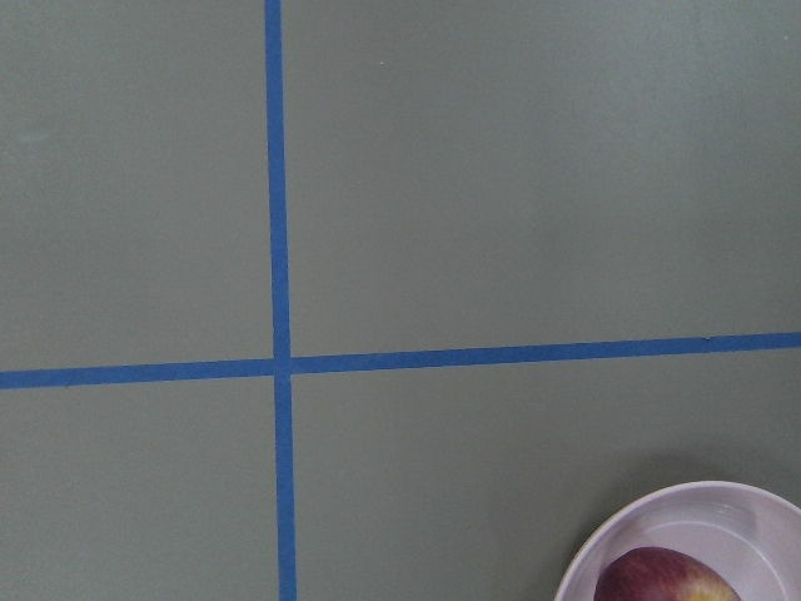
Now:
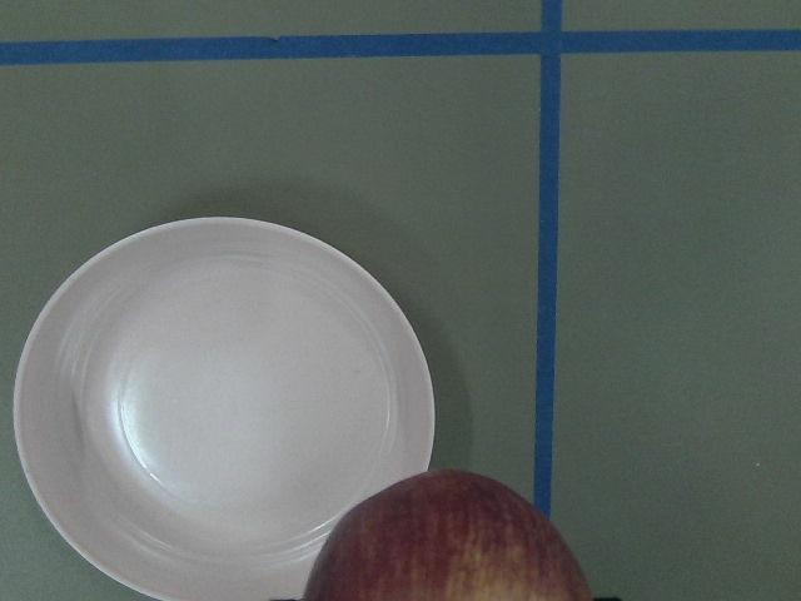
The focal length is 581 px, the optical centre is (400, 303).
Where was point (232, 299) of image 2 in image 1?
[687, 544]
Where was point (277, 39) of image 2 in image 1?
[711, 338]
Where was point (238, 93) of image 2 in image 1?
[684, 378]
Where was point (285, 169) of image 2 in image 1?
[719, 434]
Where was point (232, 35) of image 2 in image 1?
[679, 336]
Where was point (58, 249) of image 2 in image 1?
[544, 505]
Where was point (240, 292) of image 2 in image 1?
[694, 537]
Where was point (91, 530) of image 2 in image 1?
out of view
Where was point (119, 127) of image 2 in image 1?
[597, 406]
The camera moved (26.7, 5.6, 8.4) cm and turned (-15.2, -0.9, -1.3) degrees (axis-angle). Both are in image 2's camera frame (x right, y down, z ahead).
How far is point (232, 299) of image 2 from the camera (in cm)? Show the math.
Match in image 1: (687, 544)
Lens distortion: small
With the camera's turn undone = (687, 544) rotated by (15.2, 0.9, 1.3) degrees = (674, 385)
Disparity in x = 674 - 232 = 442 px
Pixels from centre = 674 - 400 = 274 px
Depth = (focal length × move right - pixels from centre × move ahead) / disparity = (581 × 26.7 - 274 × 8.4) / 442 = (15512.7 - 2301.6) / 442 = 13211.1 / 442 = 29.9 cm
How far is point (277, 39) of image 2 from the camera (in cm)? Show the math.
Match in image 1: (711, 338)
Lens distortion: small
With the camera's turn undone = (711, 338) rotated by (15.2, 0.9, 1.3) degrees = (729, 189)
Disparity in x = 729 - 277 = 452 px
Pixels from centre = 729 - 400 = 329 px
Depth = (focal length × move right - pixels from centre × move ahead) / disparity = (581 × 26.7 - 329 × 8.4) / 452 = (15512.7 - 2763.6) / 452 = 12749.1 / 452 = 28.2 cm
